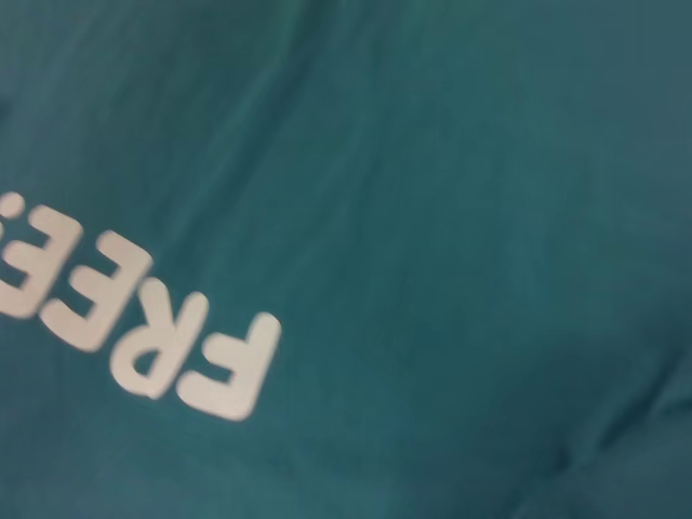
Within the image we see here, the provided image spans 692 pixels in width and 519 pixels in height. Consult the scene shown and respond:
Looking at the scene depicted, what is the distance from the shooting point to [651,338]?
10.27 inches

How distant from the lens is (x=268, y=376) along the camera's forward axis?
0.281m

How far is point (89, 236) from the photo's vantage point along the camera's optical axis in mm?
321

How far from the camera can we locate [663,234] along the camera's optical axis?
277 mm

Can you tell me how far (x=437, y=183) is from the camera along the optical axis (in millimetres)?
302

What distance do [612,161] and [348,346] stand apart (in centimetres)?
14.3

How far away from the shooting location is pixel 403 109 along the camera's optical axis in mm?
319

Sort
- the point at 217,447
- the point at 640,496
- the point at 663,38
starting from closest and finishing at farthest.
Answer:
the point at 640,496
the point at 217,447
the point at 663,38

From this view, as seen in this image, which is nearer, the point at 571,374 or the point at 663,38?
the point at 571,374

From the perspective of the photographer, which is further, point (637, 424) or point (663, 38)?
point (663, 38)

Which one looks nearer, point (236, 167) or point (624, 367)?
point (624, 367)

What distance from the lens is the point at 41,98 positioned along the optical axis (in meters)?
0.356

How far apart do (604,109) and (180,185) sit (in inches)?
8.04

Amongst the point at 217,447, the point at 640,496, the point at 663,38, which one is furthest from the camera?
the point at 663,38

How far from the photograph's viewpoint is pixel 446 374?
268mm

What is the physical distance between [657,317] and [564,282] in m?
0.037

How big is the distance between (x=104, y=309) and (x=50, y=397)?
44mm

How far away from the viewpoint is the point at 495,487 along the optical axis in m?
0.248

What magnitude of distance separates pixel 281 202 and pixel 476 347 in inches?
4.46

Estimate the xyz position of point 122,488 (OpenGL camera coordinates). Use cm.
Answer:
(-9.5, -9.3, -27.3)

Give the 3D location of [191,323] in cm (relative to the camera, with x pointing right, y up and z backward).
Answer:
(-7.2, -2.8, -29.5)

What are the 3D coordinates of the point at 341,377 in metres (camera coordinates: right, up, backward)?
(-0.005, -0.048, -0.275)

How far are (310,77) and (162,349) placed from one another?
0.503ft
